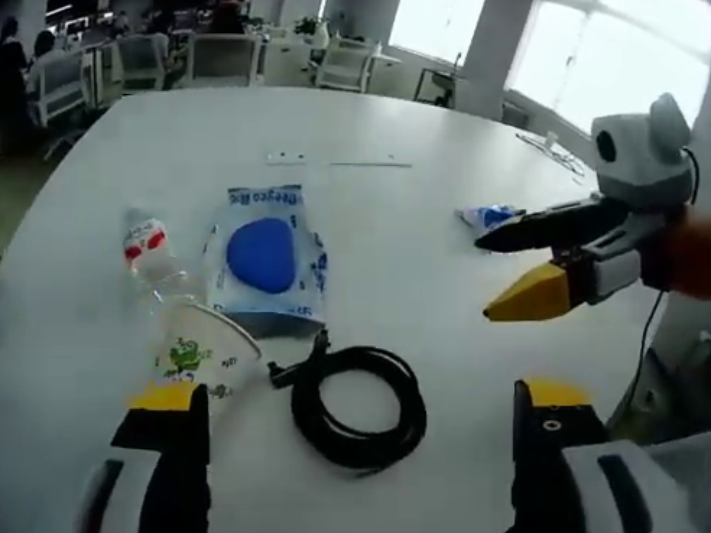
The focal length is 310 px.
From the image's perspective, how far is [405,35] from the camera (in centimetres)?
326.5

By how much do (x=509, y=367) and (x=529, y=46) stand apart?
300.6 cm

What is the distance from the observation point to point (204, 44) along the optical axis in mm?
1233

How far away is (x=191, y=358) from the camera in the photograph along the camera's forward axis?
0.17 meters

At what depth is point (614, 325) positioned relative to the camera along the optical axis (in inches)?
14.59

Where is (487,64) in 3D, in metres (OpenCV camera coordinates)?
(1.297, -1.973, 2.296)

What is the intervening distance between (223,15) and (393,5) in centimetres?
310.7

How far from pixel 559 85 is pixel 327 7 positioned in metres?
4.66

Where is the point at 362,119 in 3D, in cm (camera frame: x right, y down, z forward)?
(1.7, -40.1, 76.2)

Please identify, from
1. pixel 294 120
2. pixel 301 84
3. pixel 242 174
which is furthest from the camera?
pixel 301 84

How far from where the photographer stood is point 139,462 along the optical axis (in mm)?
145

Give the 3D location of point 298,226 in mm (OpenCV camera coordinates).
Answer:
(-69, -49, 363)

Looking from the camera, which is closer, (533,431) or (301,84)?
(533,431)

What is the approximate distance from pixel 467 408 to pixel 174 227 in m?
0.38

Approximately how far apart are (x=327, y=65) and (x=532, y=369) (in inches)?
116.57

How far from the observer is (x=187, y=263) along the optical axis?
0.949 feet

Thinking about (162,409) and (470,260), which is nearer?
(162,409)

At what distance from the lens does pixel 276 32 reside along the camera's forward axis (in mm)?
3105

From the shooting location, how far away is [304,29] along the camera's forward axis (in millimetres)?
2648

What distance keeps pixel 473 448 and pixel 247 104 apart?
854 mm

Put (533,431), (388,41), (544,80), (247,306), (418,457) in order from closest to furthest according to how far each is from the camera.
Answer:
1. (533,431)
2. (418,457)
3. (247,306)
4. (544,80)
5. (388,41)

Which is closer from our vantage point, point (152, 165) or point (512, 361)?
point (512, 361)

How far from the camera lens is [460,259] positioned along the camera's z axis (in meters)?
0.40
